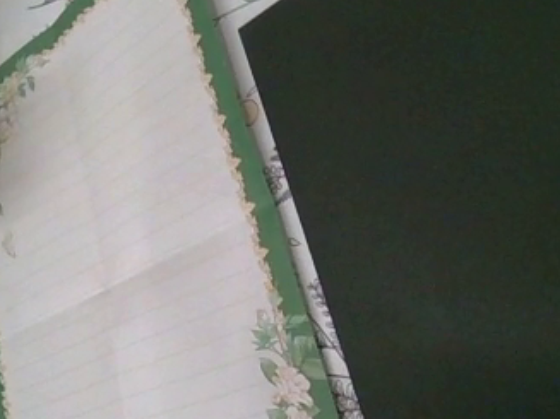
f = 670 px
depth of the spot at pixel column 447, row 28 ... 195 millimetres.
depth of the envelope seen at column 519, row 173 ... 180 millimetres.
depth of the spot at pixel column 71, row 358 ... 264 millimetres.
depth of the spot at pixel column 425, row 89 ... 196 millimetres.
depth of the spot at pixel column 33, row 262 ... 283 millimetres.
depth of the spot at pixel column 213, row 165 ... 235 millimetres.
